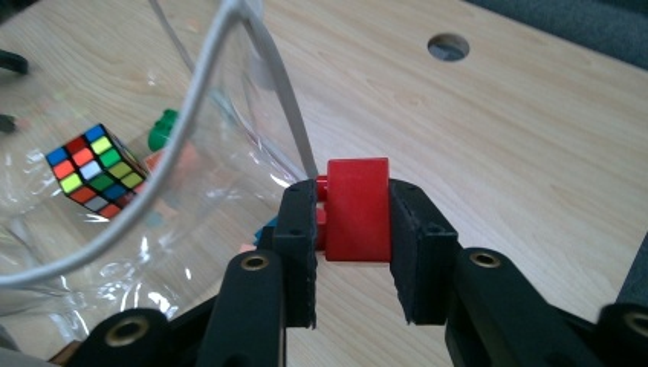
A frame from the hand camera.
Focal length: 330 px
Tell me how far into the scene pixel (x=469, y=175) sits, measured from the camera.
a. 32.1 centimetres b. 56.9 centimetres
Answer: a
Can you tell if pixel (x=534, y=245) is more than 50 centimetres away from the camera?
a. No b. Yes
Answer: a
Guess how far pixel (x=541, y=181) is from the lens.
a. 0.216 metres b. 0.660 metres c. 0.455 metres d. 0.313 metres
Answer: d
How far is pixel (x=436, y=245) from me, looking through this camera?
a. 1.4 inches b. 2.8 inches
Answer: b
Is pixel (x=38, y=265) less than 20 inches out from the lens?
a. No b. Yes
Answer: b
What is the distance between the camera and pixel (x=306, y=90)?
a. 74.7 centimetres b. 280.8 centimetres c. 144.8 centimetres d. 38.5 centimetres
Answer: d
